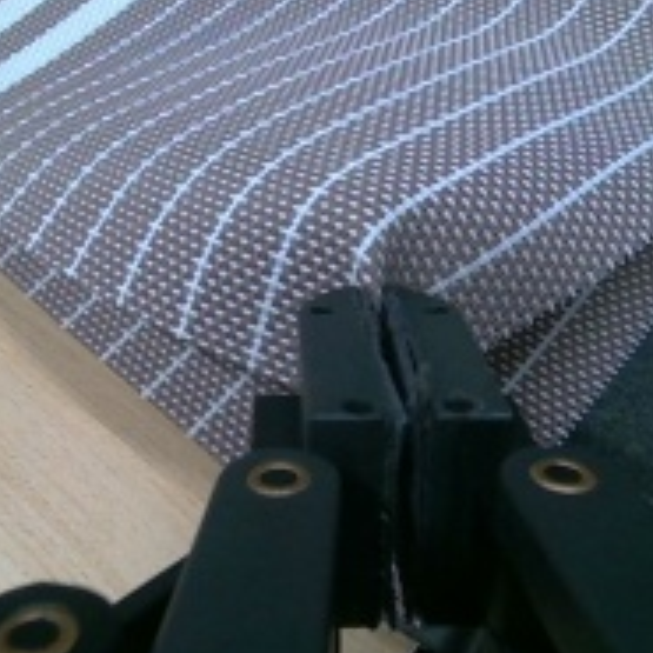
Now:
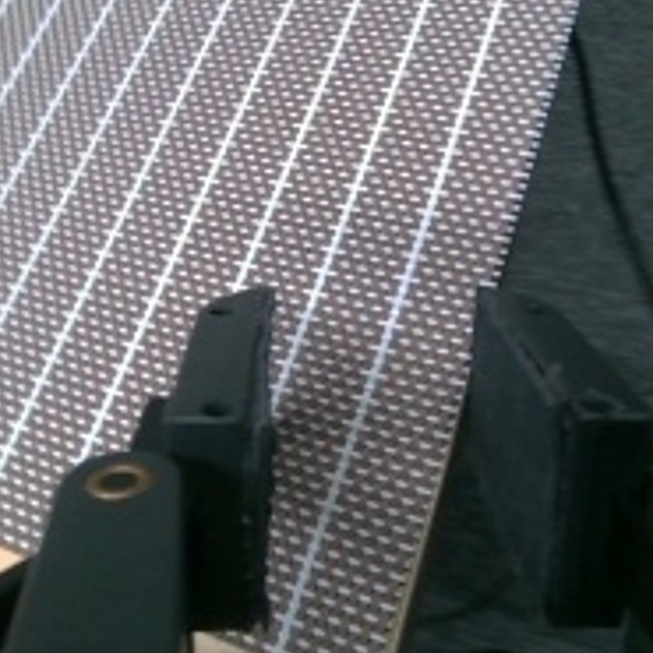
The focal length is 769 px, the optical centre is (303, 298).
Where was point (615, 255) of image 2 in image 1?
out of view
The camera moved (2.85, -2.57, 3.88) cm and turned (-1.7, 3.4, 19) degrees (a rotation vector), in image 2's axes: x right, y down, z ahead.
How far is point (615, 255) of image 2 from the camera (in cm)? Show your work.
Same point in image 1: out of view, so can't triangulate
Estimated depth ≈ 79.1 cm
